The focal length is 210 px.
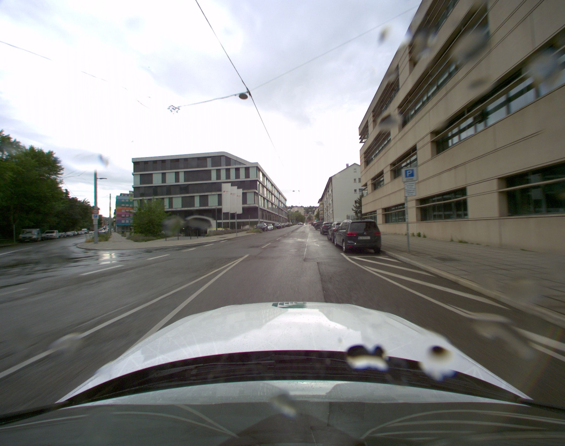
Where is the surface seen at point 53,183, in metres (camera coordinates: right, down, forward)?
(-45.10, -7.27, 41.00)

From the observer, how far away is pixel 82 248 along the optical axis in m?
19.8

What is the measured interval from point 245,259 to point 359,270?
488cm

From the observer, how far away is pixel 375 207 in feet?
88.3

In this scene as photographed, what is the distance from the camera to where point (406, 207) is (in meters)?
18.2

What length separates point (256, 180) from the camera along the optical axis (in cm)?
5657

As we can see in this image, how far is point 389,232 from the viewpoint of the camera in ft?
72.9

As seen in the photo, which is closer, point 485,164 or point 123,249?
point 485,164

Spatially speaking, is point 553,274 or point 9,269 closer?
point 553,274

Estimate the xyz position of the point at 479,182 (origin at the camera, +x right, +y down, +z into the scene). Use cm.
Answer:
(955, -193, 1045)

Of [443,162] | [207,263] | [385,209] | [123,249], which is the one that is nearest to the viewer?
[207,263]

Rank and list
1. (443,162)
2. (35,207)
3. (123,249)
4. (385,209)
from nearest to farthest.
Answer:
(443,162)
(123,249)
(385,209)
(35,207)

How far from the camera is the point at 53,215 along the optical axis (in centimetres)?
5208

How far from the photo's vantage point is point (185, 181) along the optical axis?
58.8m

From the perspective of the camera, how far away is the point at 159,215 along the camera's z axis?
3057cm

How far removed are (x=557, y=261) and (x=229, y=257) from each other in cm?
1138

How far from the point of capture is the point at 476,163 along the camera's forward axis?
414 inches

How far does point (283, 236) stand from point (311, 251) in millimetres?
11821

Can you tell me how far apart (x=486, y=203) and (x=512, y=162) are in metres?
2.08

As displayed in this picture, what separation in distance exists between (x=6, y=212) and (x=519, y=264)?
7144 cm

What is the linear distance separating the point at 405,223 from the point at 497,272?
47.0 feet

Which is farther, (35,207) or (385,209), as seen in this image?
(35,207)

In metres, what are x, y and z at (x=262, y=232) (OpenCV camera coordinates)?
(-4.14, 1.78, 36.18)
